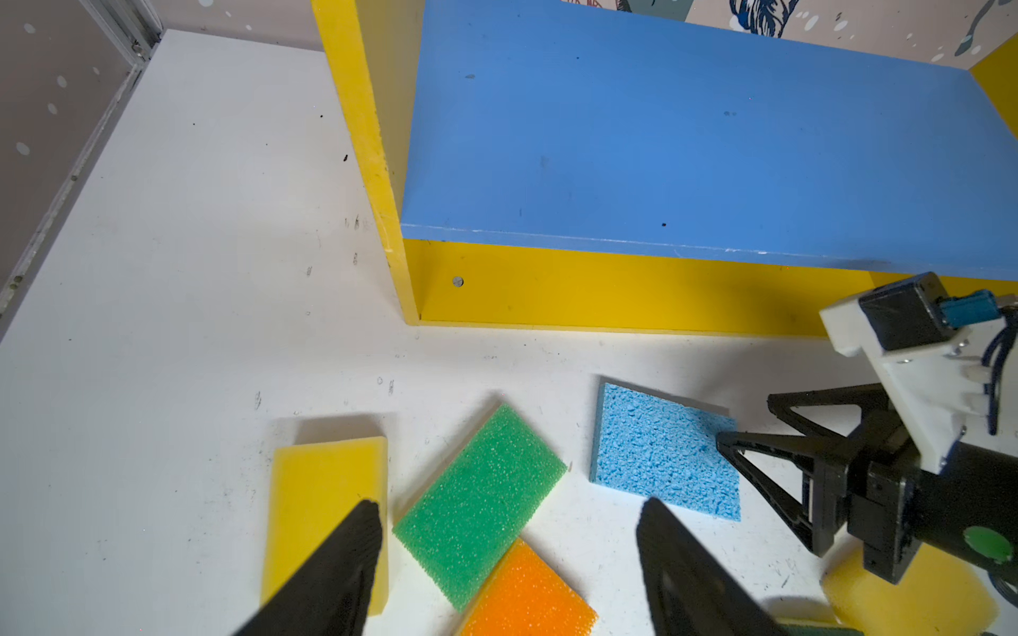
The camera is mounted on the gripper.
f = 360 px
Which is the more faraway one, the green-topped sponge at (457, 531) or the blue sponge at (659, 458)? the blue sponge
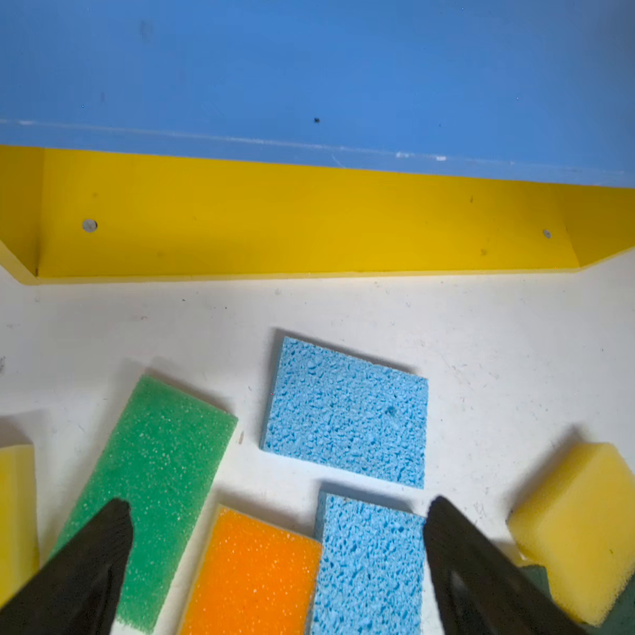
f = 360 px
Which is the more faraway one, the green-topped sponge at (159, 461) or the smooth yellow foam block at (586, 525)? the smooth yellow foam block
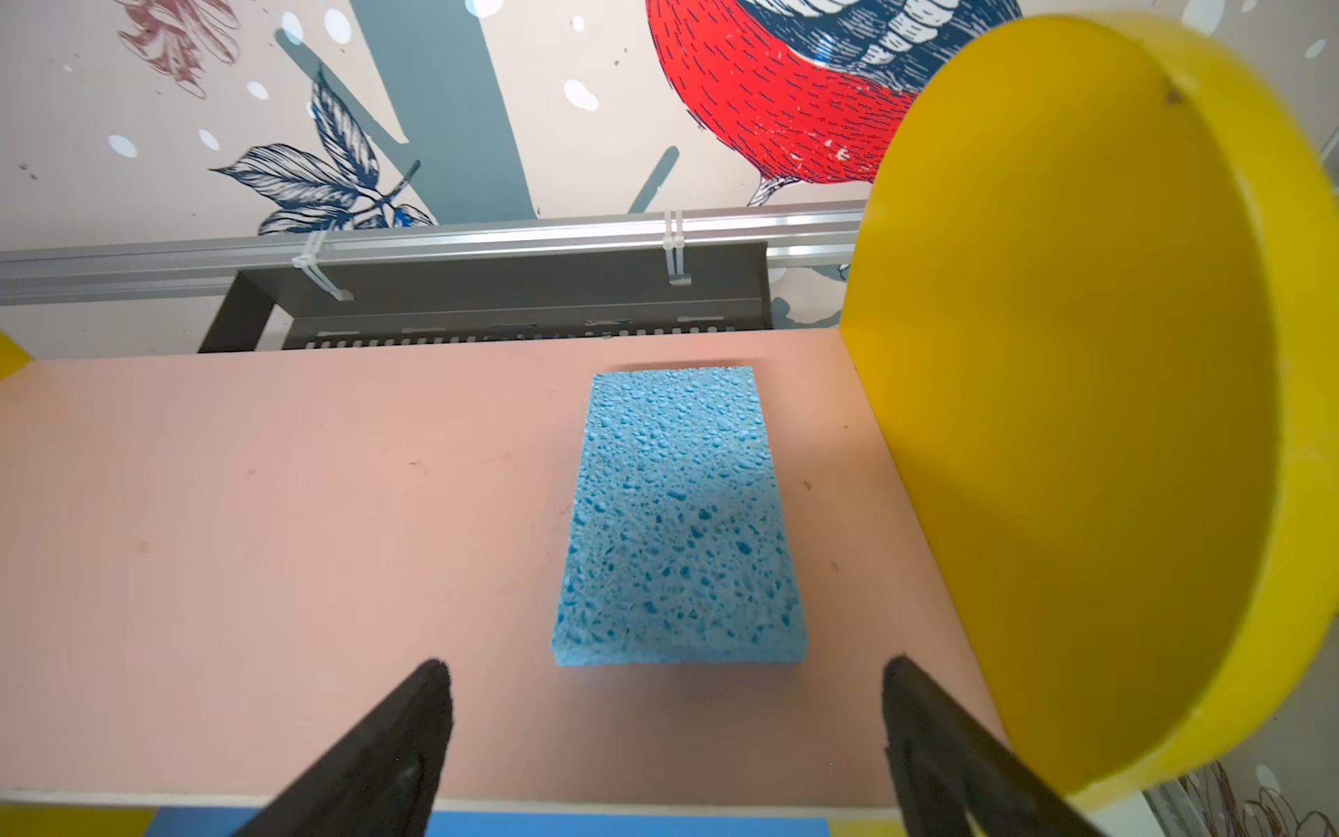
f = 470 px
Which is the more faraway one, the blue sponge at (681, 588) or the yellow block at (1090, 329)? the blue sponge
